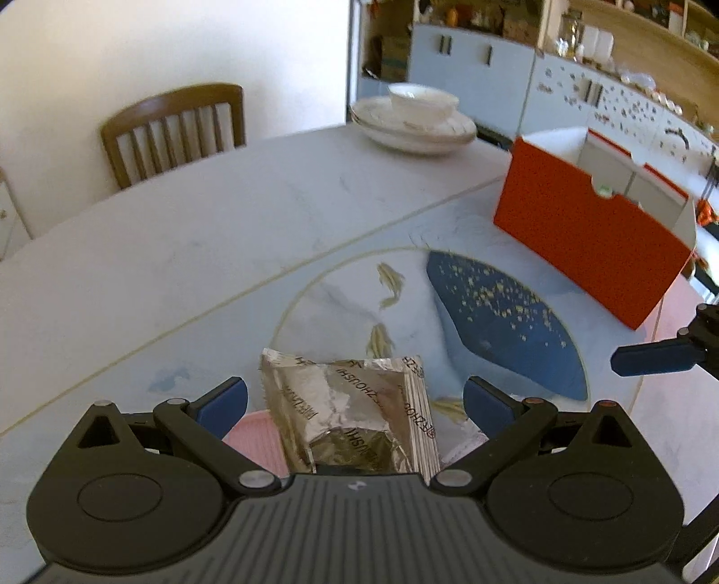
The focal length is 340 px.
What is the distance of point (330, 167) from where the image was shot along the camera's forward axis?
41.9 cm

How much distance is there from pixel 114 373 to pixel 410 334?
9.10 inches

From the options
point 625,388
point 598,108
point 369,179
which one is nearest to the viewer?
point 625,388

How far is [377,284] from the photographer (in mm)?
279

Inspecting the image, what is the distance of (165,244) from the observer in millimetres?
306

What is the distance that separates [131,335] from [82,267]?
0.474ft

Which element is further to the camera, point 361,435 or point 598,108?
point 598,108

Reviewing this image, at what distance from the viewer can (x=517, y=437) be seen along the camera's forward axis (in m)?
0.072

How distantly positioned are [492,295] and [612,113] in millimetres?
1861

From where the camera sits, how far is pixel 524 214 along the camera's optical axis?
0.314 meters

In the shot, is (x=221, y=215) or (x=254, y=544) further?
(x=221, y=215)

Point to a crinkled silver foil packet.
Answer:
(355,413)

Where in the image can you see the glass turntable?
[342,297]

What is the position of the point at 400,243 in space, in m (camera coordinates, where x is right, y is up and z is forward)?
(0.043, 0.055, 0.317)

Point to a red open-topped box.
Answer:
(584,243)

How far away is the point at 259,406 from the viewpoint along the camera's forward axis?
0.662 feet

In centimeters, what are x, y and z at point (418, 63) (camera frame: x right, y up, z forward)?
(47.1, 178.4, 203.2)

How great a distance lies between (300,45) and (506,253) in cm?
108.6

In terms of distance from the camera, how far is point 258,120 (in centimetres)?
104.1

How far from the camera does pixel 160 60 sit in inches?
26.73
